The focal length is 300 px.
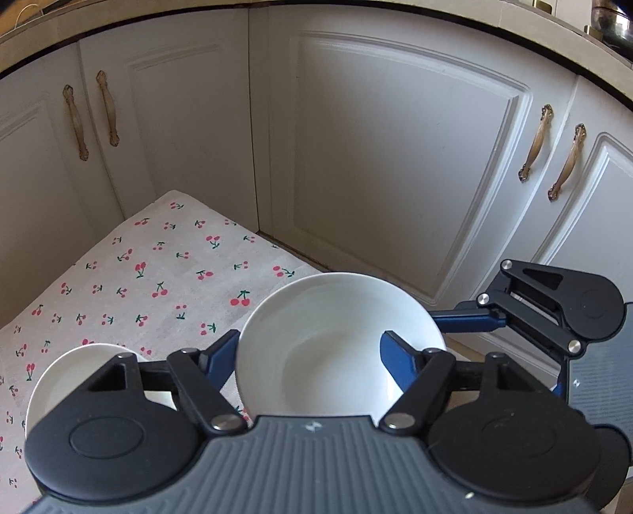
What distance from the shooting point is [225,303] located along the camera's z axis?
220 mm

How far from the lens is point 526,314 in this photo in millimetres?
125

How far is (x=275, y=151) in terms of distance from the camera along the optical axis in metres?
0.70

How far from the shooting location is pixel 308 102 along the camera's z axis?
554 mm

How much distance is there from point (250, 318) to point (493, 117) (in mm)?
468

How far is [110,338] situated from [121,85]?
0.43 m

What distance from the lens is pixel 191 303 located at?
0.22 metres

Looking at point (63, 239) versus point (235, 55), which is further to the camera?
point (235, 55)

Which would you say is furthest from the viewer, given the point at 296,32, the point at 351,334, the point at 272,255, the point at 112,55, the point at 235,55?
the point at 235,55

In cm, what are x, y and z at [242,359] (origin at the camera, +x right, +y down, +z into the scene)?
(-3.4, 4.6, 13.5)

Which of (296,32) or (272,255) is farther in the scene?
(296,32)

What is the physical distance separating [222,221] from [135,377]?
227mm

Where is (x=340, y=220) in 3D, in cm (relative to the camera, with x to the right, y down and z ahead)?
(6.5, -11.2, 72.1)

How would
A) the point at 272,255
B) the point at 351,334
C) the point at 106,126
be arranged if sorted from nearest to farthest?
the point at 351,334 < the point at 272,255 < the point at 106,126

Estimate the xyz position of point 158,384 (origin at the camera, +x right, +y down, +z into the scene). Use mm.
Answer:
(-54, 41, 86)

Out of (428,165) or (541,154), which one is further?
(428,165)

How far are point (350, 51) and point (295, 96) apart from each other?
0.17m

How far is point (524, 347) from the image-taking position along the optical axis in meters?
0.57

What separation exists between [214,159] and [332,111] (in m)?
0.30

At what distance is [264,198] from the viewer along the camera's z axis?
2.766ft

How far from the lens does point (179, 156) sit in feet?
1.81

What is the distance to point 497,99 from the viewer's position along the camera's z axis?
33.9 centimetres

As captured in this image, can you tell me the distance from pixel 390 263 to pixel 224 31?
66.5 centimetres
